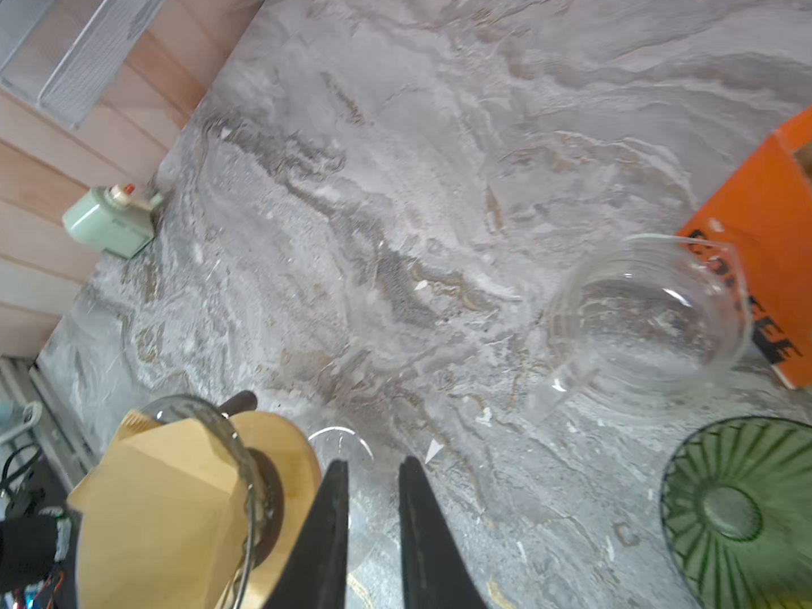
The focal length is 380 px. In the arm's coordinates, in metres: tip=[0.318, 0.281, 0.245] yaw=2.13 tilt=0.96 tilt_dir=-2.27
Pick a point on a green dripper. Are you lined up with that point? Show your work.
Green dripper: at (796, 527)
Where the gripper would land, going straight down: (490, 455)
Offset right in the image ≈ 0.163 m
Offset up in the image ≈ -0.034 m
Image right, in the arm's axes = (cos(yaw), sin(yaw)) = (cos(2.13), sin(2.13)) = (-0.531, 0.848)
Image up, in the arm's axes = (-sin(yaw), cos(yaw)) = (-0.848, -0.531)
Move = offset right * image right + offset up * image up = 0.163 * (-0.531, 0.848) + (-0.034) * (-0.848, -0.531) = (-0.058, 0.156) m
Target = tip + move = (0.318, 0.281) + (-0.058, 0.156) = (0.260, 0.437) m
Length of the move = sqrt((-0.058)^2 + 0.156^2) = 0.166 m
Lined up (within 0.02 m)? 0.166 >= 0.02, so no
